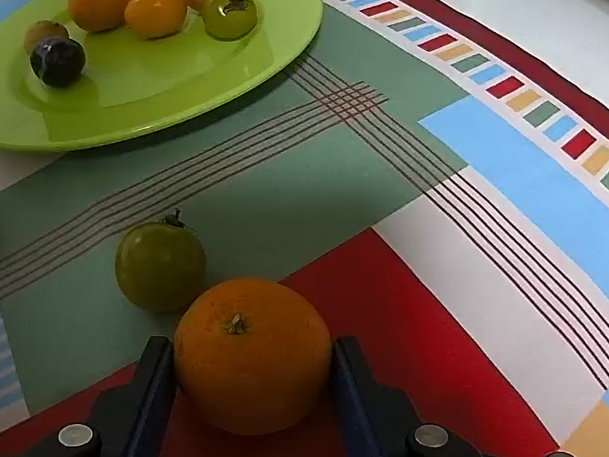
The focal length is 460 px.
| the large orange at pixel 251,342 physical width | 1.5 inches |
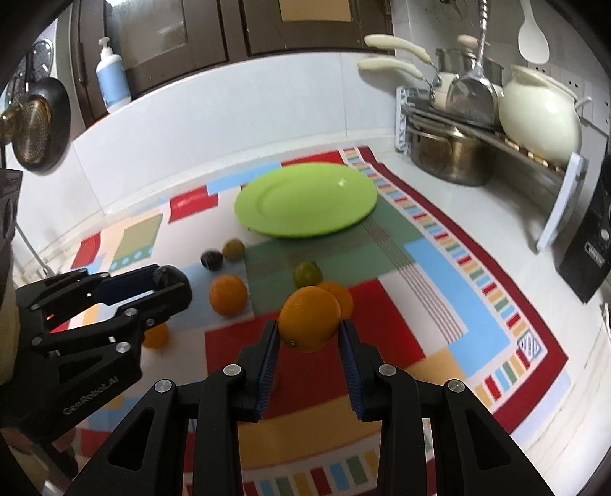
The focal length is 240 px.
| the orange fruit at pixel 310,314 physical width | 1.1 inches |
